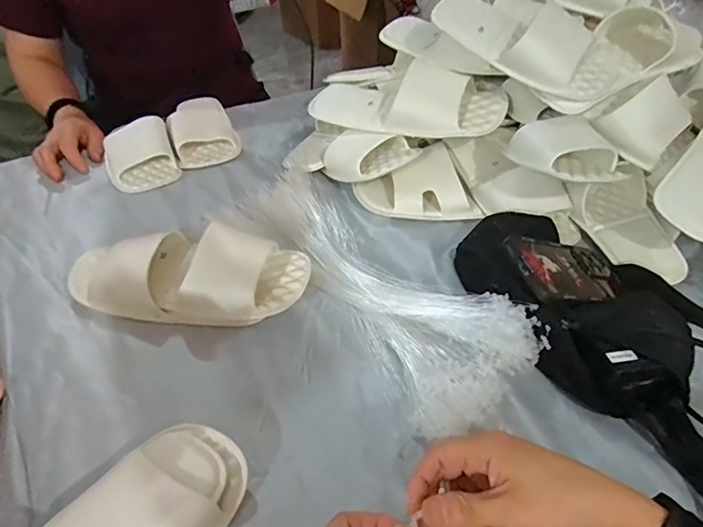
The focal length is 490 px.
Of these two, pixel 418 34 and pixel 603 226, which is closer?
pixel 603 226

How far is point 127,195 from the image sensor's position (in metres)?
0.688

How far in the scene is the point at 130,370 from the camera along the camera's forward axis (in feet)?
1.587

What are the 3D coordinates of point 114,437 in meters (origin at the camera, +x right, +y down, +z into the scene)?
(-0.207, 0.153, 0.432)

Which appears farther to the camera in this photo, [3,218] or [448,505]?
[3,218]

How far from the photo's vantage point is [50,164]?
0.716 meters

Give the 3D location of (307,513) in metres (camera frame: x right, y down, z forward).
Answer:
(-0.034, 0.195, 0.379)

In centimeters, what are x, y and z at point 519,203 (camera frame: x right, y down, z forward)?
(21.6, -7.7, 61.9)

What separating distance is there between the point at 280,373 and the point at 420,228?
25.9 cm

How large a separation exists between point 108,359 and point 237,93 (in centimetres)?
75.4

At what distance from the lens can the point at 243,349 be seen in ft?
1.617

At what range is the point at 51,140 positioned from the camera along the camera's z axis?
2.363 feet

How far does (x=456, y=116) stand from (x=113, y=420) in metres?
0.513

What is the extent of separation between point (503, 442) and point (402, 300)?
220 mm

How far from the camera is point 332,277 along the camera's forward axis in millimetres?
546

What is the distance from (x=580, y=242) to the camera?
0.604 meters

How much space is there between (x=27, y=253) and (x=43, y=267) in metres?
0.039

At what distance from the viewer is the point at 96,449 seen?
42.2 centimetres

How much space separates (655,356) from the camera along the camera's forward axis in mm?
411

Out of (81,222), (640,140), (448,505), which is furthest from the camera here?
(81,222)

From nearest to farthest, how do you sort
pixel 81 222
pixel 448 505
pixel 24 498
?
pixel 448 505, pixel 24 498, pixel 81 222

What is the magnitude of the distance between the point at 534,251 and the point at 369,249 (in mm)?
200
